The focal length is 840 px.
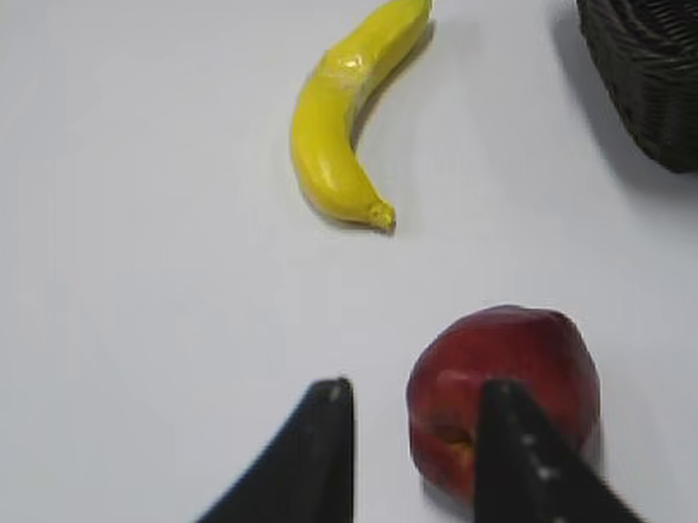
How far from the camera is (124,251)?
43.9 centimetres

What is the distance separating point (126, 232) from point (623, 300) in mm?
252

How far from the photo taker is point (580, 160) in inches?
17.27

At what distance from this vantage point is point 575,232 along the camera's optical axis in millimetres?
410

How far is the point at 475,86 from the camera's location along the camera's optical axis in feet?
1.593

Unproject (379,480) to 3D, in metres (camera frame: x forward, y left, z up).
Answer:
(0.349, -0.013, -0.089)

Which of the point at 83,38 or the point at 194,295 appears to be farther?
the point at 83,38

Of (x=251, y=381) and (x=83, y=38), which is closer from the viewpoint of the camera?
(x=251, y=381)

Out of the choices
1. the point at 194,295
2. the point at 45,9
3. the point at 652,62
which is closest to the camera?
the point at 652,62

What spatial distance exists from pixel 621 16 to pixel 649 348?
150 millimetres

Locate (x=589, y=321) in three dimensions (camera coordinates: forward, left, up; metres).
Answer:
(0.378, -0.108, -0.027)

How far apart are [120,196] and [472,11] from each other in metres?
0.247

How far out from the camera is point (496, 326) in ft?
1.021

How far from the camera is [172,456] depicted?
36.6 centimetres

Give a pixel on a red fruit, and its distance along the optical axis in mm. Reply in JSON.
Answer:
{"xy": [513, 345], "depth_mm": 303}

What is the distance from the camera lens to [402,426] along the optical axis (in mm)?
361

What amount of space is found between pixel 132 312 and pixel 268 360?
0.074 m

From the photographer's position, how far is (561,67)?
488 mm
